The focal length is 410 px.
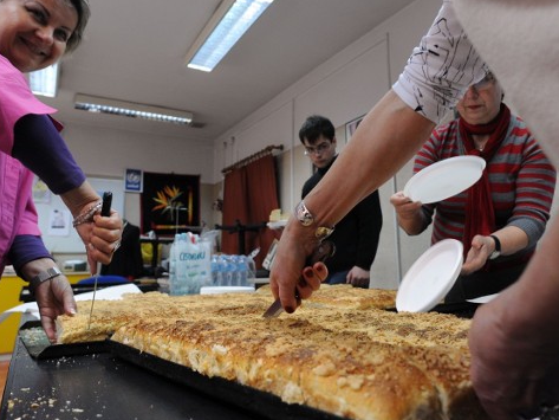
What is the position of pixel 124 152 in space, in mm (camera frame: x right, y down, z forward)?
(-2598, -980, 7102)

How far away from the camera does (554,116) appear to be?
1.08 ft

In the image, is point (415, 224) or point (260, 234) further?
point (260, 234)

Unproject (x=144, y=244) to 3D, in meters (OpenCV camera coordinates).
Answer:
(-2.05, 0.52, 6.45)

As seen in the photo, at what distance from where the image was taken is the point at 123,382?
77cm

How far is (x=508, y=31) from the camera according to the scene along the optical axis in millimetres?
355

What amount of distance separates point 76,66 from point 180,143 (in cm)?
289

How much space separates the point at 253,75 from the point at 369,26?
1.60 metres

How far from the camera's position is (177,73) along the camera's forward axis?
495cm

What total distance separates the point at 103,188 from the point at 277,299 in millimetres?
6719

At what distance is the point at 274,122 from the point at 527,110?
18.1 ft

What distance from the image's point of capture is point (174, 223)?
7356 millimetres

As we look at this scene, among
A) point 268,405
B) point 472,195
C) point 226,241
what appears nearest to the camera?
point 268,405

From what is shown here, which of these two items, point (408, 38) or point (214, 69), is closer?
point (408, 38)

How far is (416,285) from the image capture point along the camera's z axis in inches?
46.6

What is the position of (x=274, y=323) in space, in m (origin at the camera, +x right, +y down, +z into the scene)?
(-0.01, 0.24, 0.87)

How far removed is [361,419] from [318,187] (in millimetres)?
464

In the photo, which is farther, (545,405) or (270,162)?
(270,162)

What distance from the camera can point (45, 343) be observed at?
111cm

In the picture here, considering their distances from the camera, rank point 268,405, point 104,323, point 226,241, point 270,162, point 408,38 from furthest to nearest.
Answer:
point 226,241
point 270,162
point 408,38
point 104,323
point 268,405

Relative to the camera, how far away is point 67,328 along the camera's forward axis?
1006 mm

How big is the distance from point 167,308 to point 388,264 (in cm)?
275

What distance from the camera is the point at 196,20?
12.5 ft
